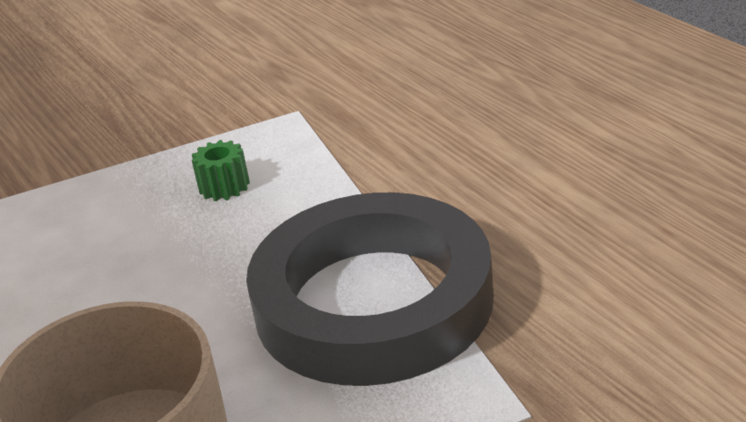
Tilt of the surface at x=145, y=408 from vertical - 90 deg
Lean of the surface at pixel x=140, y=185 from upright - 90 deg
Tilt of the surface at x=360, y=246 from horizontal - 90 deg
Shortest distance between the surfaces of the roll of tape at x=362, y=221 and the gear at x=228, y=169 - 0.069 m
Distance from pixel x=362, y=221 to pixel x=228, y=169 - 0.097 m
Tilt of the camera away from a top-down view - 55 deg
